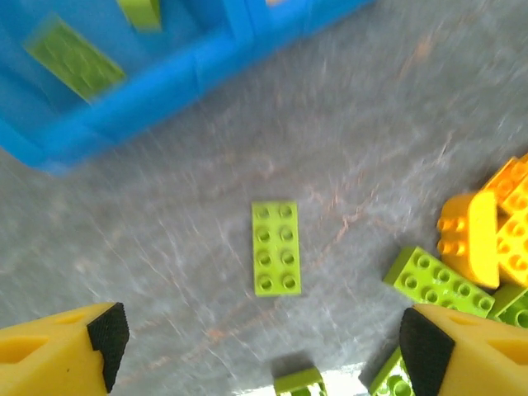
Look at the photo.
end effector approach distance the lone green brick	119 mm
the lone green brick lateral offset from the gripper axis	right 9 mm
